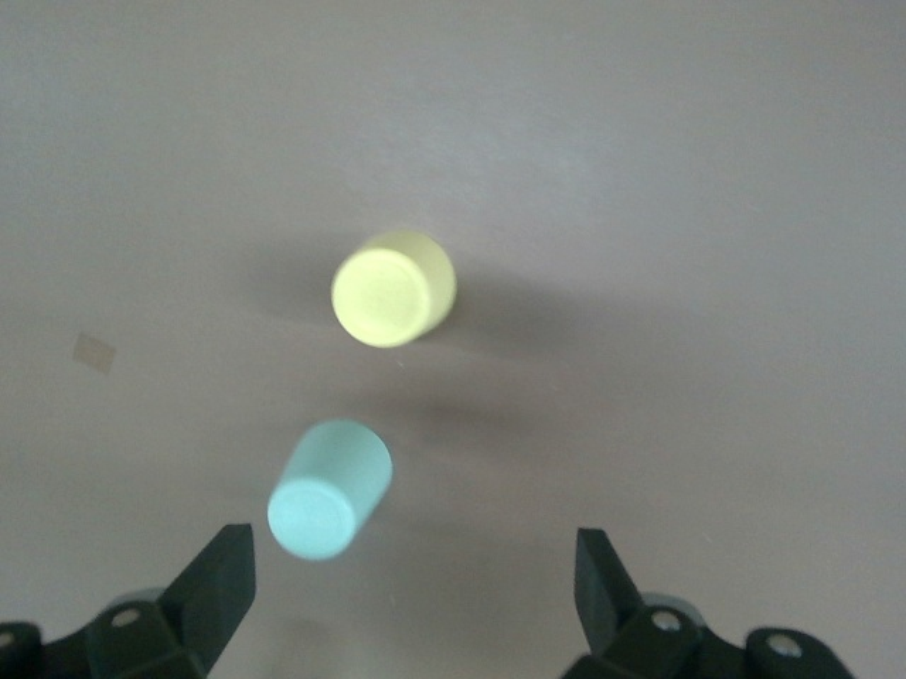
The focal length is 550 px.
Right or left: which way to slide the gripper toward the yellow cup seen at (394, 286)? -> The yellow cup seen at (394, 286)? left.
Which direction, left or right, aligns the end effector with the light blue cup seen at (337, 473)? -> Easy: left.
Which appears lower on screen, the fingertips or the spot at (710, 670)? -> In the photo, the spot at (710, 670) appears lower than the fingertips.
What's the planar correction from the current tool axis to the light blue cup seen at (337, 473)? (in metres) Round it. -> Shift 0.06 metres left and 0.05 metres down.
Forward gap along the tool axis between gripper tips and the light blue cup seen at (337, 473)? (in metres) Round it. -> Approximately 0.18 metres.
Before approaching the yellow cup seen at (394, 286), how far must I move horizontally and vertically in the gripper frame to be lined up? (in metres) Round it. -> Move 0.02 metres left and 0.07 metres up.
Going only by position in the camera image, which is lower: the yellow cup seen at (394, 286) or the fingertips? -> In the camera image, the fingertips appear lower than the yellow cup seen at (394, 286).
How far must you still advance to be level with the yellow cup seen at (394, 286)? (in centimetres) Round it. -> That'd be 16 centimetres.
